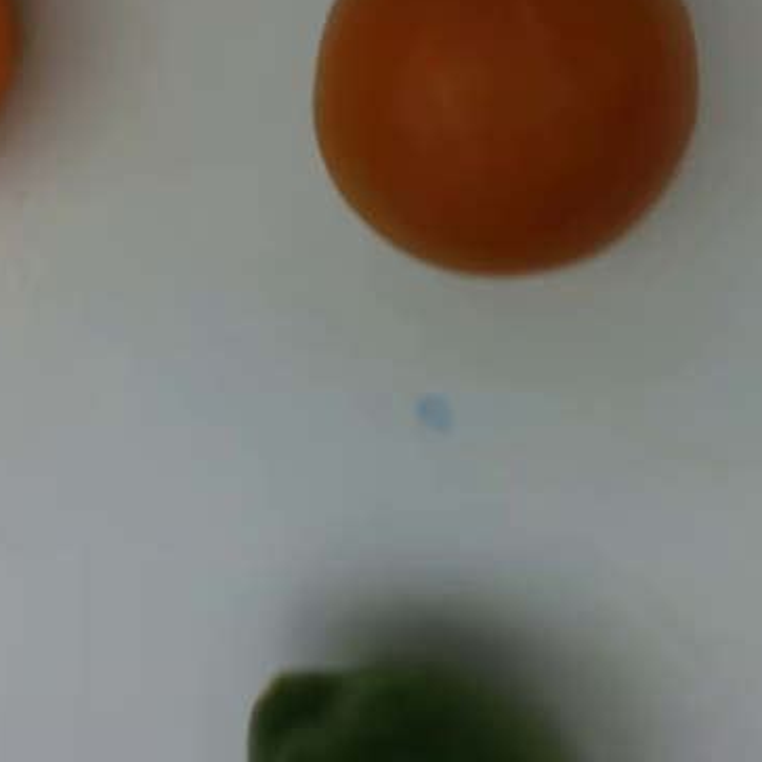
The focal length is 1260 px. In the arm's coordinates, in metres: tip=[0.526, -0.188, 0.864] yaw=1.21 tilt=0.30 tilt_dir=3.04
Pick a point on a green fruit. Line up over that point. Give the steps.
Green fruit: pixel (374, 714)
Going straight down, the gripper lands at: (397, 349)
Offset right in the image ≈ -0.004 m
Offset up in the image ≈ -0.056 m
Image right, in the arm's axes = (cos(yaw), sin(yaw)) = (cos(1.21), sin(1.21)) = (0.353, 0.936)
Image up, in the arm's axes = (-sin(yaw), cos(yaw)) = (-0.936, 0.353)
Move = offset right × image right + offset up × image up = -0.004 × (0.353, 0.936) + (-0.056) × (-0.936, 0.353) = (0.051, -0.024) m
Goal = tip + move = (0.526, -0.188) + (0.051, -0.024) = (0.577, -0.212) m
Distance to move = √(0.051² + (-0.024)²) = 0.056 m
Lined up already (within 0.02 m)? 0.056 ≥ 0.02, so no
